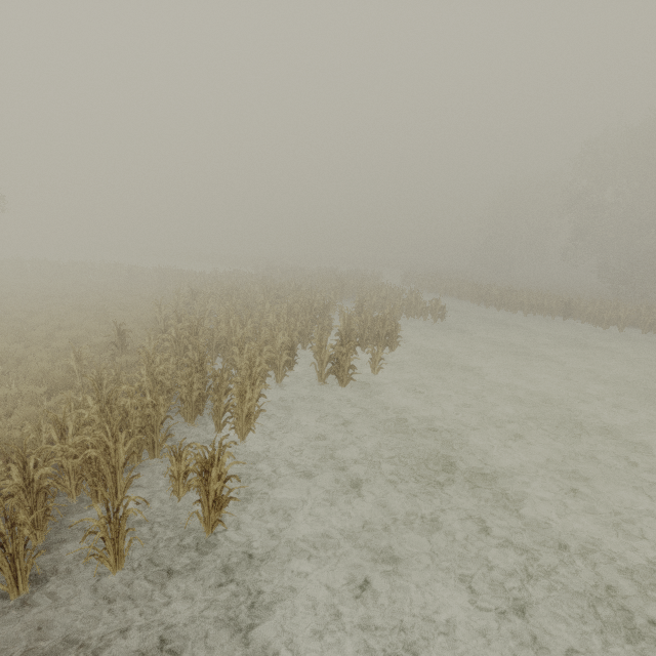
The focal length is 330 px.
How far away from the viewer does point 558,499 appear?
695 cm

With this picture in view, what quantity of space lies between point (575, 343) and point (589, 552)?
16547 mm

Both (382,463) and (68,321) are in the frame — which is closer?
(382,463)

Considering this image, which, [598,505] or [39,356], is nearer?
[598,505]

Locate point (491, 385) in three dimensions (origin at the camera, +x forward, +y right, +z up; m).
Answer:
(12.52, 6.24, -2.21)

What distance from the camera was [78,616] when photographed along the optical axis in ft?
13.8

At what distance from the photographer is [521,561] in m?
5.50

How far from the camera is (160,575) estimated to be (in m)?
4.79

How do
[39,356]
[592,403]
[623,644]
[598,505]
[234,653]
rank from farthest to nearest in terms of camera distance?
[592,403] > [39,356] > [598,505] > [623,644] > [234,653]

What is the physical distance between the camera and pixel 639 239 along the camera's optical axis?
108 ft

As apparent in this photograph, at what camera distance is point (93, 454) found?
5348mm

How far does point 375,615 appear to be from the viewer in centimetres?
452

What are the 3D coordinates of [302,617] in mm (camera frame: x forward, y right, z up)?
(4418, -338, -3900)

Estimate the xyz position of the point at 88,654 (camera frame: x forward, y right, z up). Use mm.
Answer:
(3852, -2810, -3834)

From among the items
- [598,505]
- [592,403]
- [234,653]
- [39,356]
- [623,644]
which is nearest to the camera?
[234,653]

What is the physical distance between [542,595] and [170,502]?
6315 millimetres

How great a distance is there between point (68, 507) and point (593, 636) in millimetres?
8360

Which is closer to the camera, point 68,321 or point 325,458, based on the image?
point 325,458

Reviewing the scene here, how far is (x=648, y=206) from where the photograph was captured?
34812 millimetres

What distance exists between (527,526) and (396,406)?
15.4 feet

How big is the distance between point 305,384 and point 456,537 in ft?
21.8

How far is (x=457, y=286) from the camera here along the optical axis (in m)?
32.2
